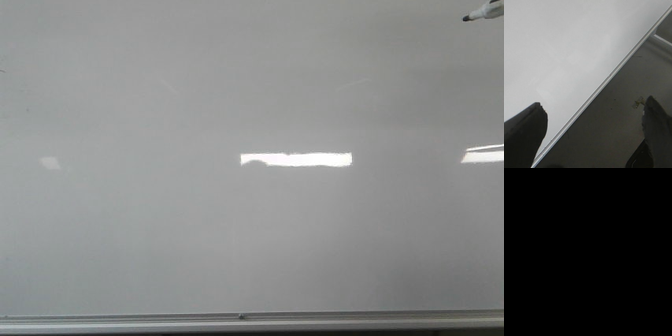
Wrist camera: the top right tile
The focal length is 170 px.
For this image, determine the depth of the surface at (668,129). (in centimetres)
Approximately 8.3 centimetres.
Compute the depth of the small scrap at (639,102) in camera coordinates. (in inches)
Approximately 45.4 inches.
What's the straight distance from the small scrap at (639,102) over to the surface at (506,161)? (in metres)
Approximately 1.145 metres.
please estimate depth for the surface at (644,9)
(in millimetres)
Approximately 499 millimetres.
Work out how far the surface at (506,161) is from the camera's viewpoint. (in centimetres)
Approximately 7.5 centimetres.
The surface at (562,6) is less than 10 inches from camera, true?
No.
